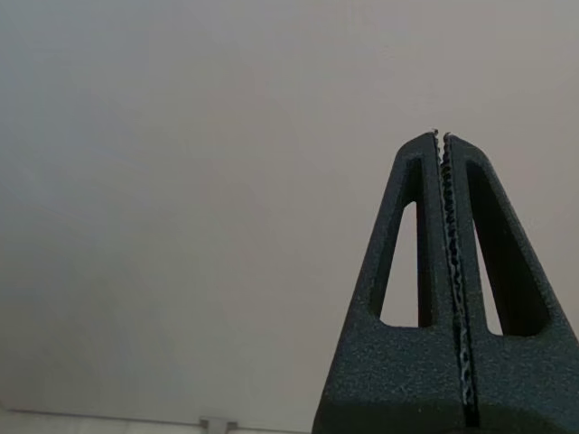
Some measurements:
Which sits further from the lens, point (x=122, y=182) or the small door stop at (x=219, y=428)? The small door stop at (x=219, y=428)
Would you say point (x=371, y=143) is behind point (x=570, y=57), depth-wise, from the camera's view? Yes
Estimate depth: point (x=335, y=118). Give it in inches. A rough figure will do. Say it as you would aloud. Twenty inches
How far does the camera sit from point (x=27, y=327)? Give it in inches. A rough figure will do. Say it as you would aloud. Thirty-two inches
